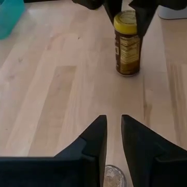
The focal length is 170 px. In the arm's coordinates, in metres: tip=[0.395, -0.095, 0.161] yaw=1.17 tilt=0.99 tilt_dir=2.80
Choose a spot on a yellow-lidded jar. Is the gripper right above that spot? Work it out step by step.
Yellow-lidded jar: pixel (128, 43)
Where the gripper would land: (115, 175)
Gap right in the picture ≈ 0.033 m
Gap up in the picture ≈ 0.175 m
Picture right, in the arm's axes = (cos(yaw), sin(yaw)) = (cos(1.17), sin(1.17)) = (0.390, 0.921)
Picture up, in the arm's axes = (-sin(yaw), cos(yaw)) = (-0.921, 0.390)
Move = gap right × picture right + gap up × picture up = 0.033 × (0.390, 0.921) + 0.175 × (-0.921, 0.390) = (-0.148, 0.099) m
Goal = tip + move = (0.395, -0.095) + (-0.148, 0.099) = (0.247, 0.004) m
Distance to move = √((-0.148)² + 0.099²) = 0.178 m
Lined up (within 0.02 m)? 0.178 ≥ 0.02, so no
